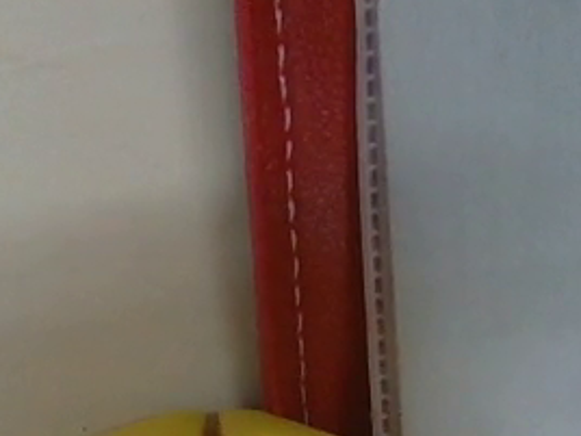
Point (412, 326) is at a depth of 8.7 centimetres.
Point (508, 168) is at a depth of 8.4 centimetres.
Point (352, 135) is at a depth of 8.0 centimetres.
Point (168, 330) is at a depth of 8.9 centimetres.
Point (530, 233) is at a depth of 8.6 centimetres.
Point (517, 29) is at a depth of 8.0 centimetres.
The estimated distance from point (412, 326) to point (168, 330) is 2.5 centimetres.
